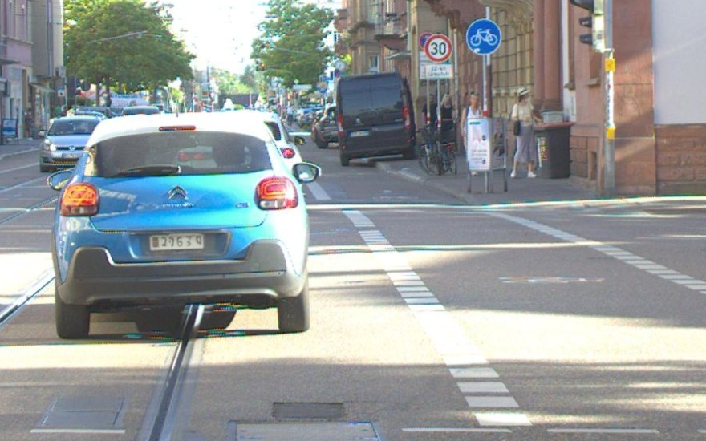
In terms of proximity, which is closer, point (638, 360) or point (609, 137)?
point (638, 360)

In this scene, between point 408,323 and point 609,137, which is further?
point 609,137

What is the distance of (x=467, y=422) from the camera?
13.5 metres

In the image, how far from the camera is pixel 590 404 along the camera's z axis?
14.1 m

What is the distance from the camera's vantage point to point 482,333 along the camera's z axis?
18162 millimetres

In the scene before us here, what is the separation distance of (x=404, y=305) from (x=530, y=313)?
1249 mm

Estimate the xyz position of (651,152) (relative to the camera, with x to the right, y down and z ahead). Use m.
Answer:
(4.69, -1.06, 43.43)

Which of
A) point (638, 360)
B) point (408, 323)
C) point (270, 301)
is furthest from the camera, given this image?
point (408, 323)

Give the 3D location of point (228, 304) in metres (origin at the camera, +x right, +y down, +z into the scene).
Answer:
(-0.81, 0.54, 17.93)

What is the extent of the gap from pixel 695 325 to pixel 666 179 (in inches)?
979

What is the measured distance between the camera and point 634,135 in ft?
141

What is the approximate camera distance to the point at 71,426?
43.6 ft

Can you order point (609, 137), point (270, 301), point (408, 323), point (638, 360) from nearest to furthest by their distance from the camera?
point (638, 360)
point (270, 301)
point (408, 323)
point (609, 137)

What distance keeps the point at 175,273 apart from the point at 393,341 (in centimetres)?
148

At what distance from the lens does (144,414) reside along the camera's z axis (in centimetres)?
1373

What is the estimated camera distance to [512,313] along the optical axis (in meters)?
19.8

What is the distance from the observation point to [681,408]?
14000 mm

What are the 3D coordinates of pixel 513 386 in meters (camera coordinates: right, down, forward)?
(0.87, 0.89, 14.99)

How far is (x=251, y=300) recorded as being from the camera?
17.4m

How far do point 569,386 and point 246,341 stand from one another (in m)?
3.49

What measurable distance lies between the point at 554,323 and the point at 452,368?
2973 millimetres

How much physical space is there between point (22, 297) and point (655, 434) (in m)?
10.0
